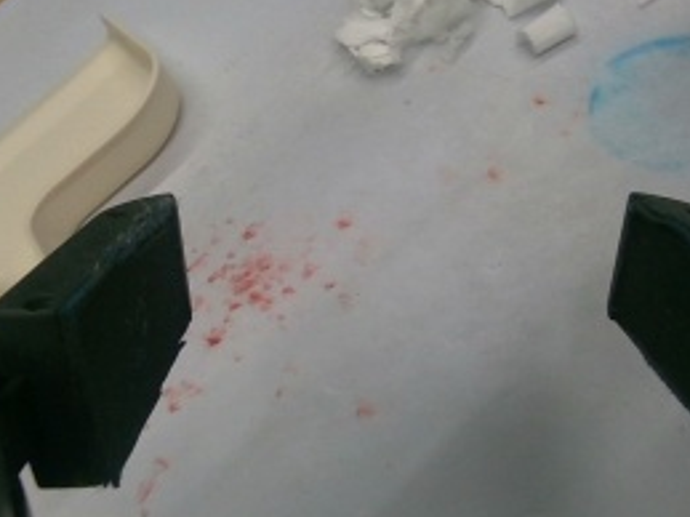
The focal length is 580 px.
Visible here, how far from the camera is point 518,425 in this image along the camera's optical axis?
0.406 feet

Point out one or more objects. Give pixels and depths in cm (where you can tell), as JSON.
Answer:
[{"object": "scraps", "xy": [446, 1], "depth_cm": 19.8}, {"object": "dustpan handle", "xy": [6, 201], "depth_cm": 24.4}, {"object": "blue ring stain", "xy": [683, 97]}]

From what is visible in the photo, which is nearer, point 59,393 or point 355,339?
point 59,393

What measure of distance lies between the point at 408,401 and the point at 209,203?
0.102 meters

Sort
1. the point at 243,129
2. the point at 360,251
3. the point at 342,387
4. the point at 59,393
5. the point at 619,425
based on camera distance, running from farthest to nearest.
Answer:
the point at 243,129 → the point at 360,251 → the point at 342,387 → the point at 619,425 → the point at 59,393

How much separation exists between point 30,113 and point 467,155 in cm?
21.4

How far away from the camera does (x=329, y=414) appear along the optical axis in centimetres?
14.1

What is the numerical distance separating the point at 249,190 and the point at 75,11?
0.682 ft

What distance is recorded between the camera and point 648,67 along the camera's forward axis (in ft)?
0.528

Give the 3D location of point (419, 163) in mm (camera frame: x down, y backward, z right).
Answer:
(-28, -173, 23)

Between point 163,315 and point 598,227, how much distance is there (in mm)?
105

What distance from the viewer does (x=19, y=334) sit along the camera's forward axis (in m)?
0.070

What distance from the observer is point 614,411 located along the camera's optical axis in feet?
0.388

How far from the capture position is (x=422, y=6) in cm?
20.1

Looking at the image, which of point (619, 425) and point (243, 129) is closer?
point (619, 425)

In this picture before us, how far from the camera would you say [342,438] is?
13.7cm

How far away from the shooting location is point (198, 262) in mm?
185

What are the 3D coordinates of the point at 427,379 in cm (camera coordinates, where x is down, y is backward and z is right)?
(2.9, -13.7, 2.0)
